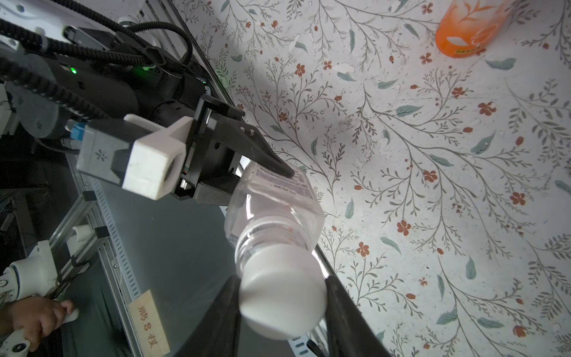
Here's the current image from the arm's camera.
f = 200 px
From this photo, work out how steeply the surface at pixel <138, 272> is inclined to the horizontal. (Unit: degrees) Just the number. 0
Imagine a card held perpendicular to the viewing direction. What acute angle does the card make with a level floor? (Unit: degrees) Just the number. 23
